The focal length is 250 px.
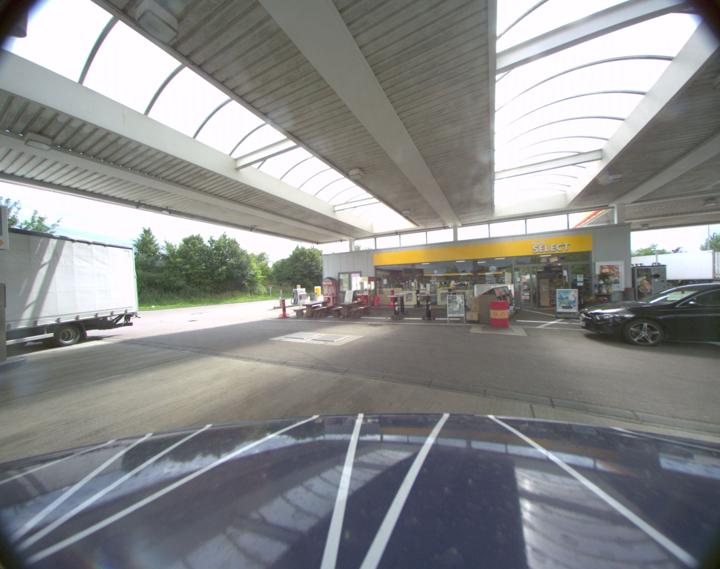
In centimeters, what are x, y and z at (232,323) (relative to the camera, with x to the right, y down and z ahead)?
(-712, 201, 1394)

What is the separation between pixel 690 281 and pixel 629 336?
35.6 meters

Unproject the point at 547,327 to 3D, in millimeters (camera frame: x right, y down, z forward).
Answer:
(6718, 1453, 9124)

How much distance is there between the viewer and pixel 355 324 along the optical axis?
11.9m

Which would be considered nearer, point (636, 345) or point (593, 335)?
point (636, 345)

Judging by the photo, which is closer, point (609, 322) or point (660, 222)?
point (609, 322)

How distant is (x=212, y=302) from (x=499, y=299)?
93.6ft

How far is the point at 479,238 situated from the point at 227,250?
30.5m

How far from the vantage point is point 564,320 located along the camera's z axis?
1008 centimetres

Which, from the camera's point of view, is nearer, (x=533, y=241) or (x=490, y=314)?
(x=490, y=314)

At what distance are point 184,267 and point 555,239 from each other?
110ft

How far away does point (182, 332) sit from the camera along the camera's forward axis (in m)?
11.6

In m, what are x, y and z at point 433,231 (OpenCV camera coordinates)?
(4.53, -3.51, 15.82)

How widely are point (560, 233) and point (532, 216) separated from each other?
1610mm

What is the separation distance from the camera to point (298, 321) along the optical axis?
13.9 m

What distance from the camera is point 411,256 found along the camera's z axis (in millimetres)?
16109

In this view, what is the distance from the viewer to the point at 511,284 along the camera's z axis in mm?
13711

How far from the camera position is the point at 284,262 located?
4199 centimetres

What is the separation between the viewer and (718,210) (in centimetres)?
1316

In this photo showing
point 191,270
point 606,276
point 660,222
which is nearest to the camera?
point 606,276

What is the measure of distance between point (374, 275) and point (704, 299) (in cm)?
1366

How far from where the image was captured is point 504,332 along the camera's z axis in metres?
8.52

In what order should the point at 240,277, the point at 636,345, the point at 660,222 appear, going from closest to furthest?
the point at 636,345, the point at 660,222, the point at 240,277
